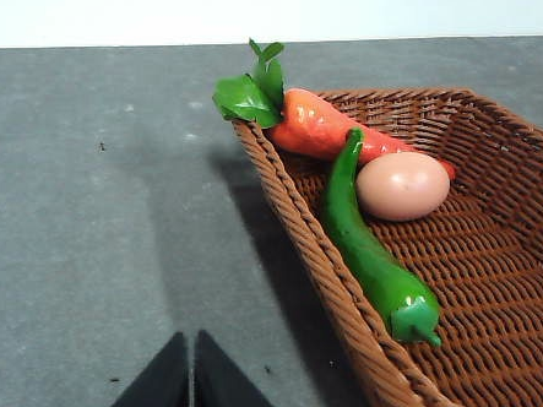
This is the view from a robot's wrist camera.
Query: The green pepper at column 373, row 255 — depth (inches)? Format: JSON
Result: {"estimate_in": 11.1}
Query: Along the viewing direction, how far away is the basket at column 477, row 287 (inches)? Format: JSON
Result: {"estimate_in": 12.5}
Query: Measure the tan egg at column 402, row 186 to the basket at column 477, row 287, straight line. Give it in inches. Format: JSON
Result: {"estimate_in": 2.8}
Query: Is the width of the tan egg at column 402, row 186 above 1 in? Format: JSON
Result: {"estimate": true}
